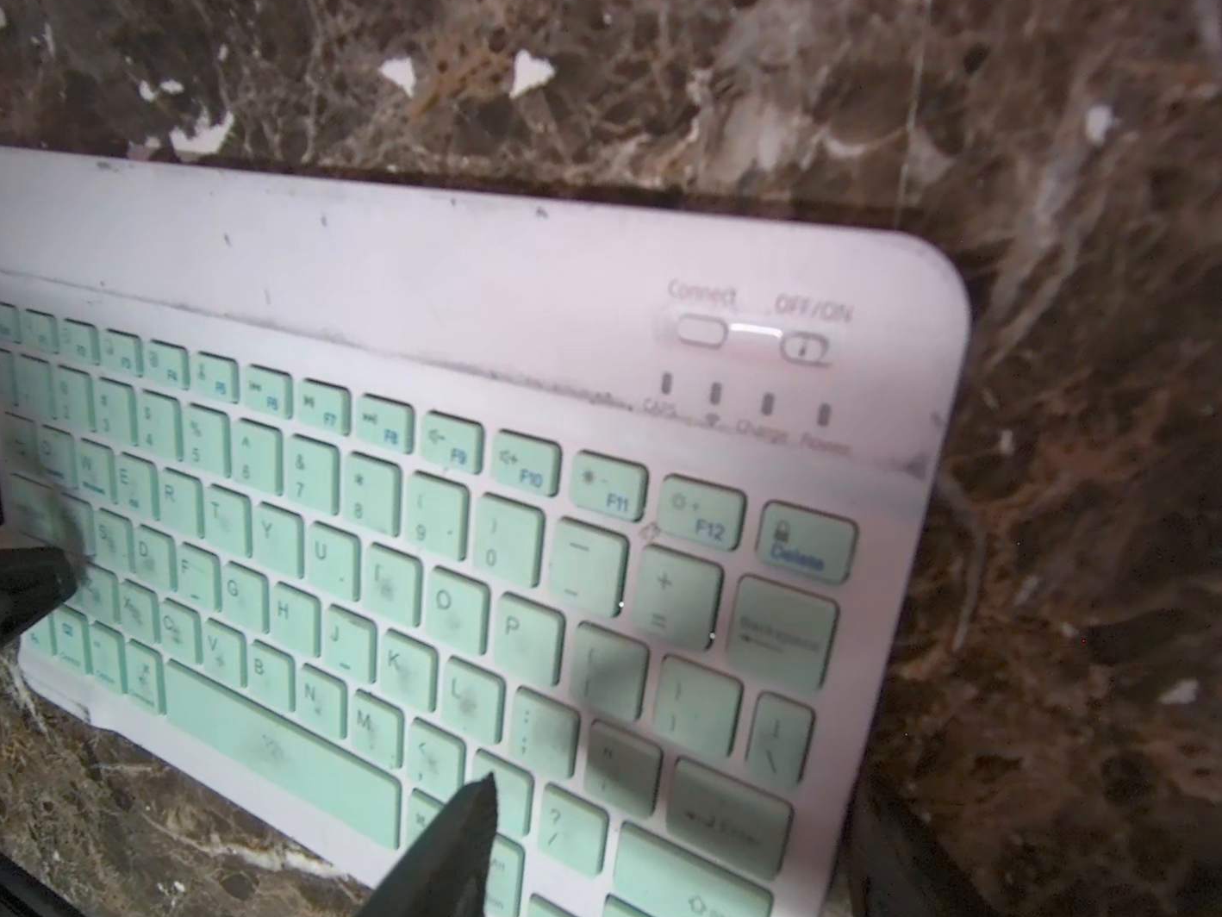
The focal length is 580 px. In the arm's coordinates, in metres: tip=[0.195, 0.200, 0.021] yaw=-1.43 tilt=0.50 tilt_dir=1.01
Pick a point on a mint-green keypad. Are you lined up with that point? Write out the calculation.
Mint-green keypad: at (590, 551)
Where the gripper would land: (674, 798)
Gap right in the picture ≈ -0.015 m
Gap up in the picture ≈ 0.038 m
Picture right, in the arm's axes = (cos(yaw), sin(yaw)) = (cos(-1.43), sin(-1.43)) = (0.140, -0.990)
Picture up, in the arm's axes = (-sin(yaw), cos(yaw)) = (0.990, 0.140)
Move = gap right × picture right + gap up × picture up = -0.015 × (0.140, -0.990) + 0.038 × (0.990, 0.140) = (0.036, 0.020) m
New position = tip + move = (0.195, 0.200) + (0.036, 0.020) = (0.231, 0.220) m
Distance to move = √(0.036² + 0.020²) = 0.041 m
Lined up (within 0.02 m)? 0.041 ≥ 0.02, so no
